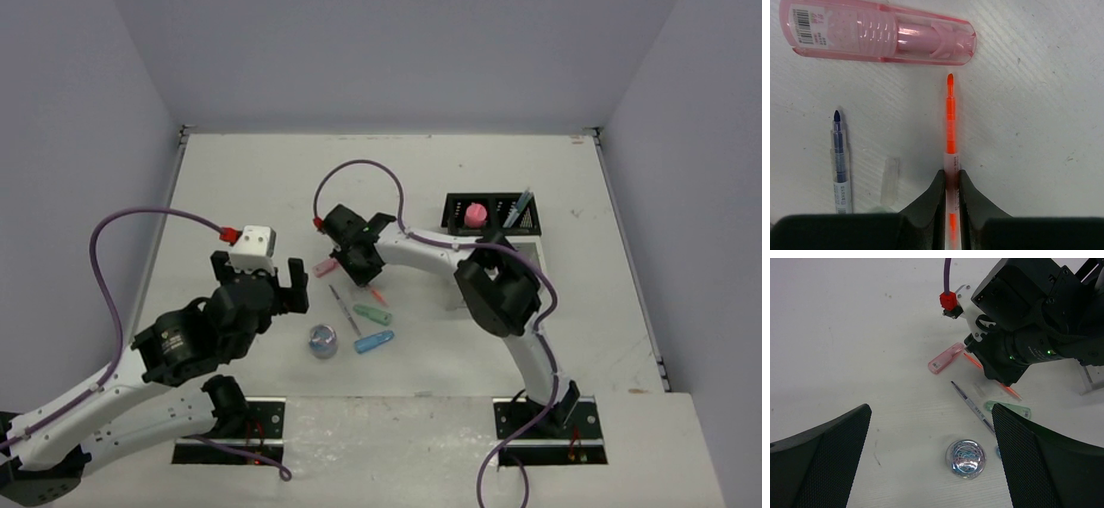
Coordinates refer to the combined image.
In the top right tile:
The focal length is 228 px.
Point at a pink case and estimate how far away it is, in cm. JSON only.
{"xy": [884, 31], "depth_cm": 9.9}
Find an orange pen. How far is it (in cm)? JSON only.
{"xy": [950, 124], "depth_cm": 13.0}
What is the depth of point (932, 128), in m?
0.135
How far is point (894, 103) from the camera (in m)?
0.126
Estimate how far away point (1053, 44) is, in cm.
11.6
